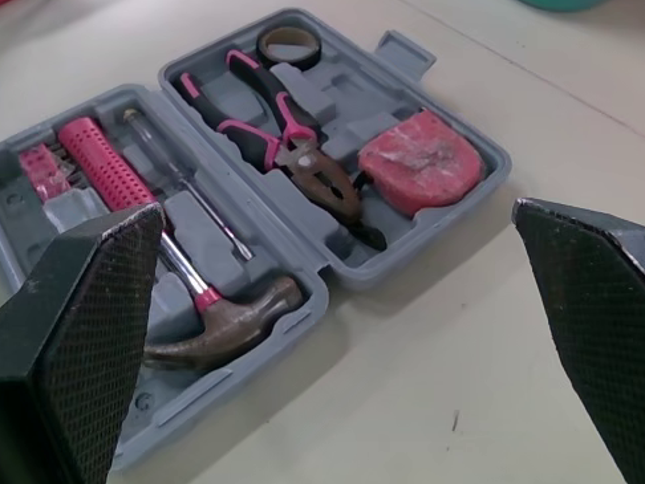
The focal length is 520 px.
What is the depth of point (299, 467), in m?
0.207
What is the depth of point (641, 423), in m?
0.066
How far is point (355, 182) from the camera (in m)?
0.284
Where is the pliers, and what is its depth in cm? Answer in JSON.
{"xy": [317, 175], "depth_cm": 28.1}
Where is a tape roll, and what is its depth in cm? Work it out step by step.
Location: (283, 44)
Edges: (256, 48), (320, 48)
Span in pixels = 320 − 256 = 64 px
Actual span ≈ 4.4 cm
Distance from the camera = focal length × actual span ÷ span in pixels = 520 × 4.4 ÷ 64 = 35.8 cm
